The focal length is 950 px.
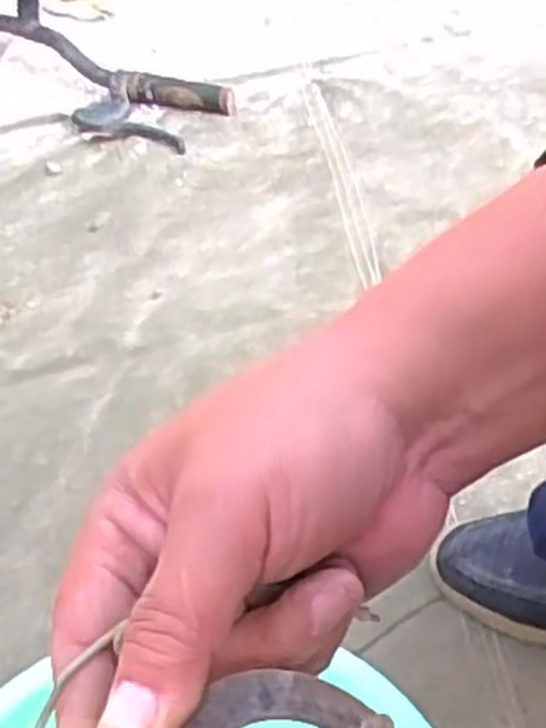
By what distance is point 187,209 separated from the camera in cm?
104.9

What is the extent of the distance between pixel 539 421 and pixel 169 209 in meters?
0.820

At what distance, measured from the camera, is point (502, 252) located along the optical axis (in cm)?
26.3

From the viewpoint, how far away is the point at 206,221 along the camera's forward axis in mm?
1029

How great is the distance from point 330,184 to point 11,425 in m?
0.416

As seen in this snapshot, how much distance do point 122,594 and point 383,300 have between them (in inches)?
4.18

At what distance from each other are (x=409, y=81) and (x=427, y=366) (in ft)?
3.027

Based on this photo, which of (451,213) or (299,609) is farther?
(451,213)

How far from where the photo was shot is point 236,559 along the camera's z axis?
225mm

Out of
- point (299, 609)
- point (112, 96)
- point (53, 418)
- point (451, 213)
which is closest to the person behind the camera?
point (299, 609)

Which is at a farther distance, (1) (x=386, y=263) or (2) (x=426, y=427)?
(1) (x=386, y=263)

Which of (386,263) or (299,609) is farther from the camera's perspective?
(386,263)

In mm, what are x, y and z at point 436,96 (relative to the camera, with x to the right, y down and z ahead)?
(187, -301, 1094)

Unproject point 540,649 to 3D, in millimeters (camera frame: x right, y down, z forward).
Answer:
(205, 218, 691)

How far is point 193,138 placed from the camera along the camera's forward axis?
43.62 inches

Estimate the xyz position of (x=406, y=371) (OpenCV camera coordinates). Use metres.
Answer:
(0.036, 0.002, 0.252)

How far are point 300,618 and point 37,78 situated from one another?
3.520 ft

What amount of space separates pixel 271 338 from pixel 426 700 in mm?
383

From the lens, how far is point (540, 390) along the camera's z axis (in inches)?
10.43

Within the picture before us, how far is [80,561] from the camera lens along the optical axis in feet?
0.837

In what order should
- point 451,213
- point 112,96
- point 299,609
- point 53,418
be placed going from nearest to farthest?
point 299,609 → point 53,418 → point 451,213 → point 112,96

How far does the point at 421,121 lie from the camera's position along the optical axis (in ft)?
3.525

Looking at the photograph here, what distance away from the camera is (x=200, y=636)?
222 millimetres
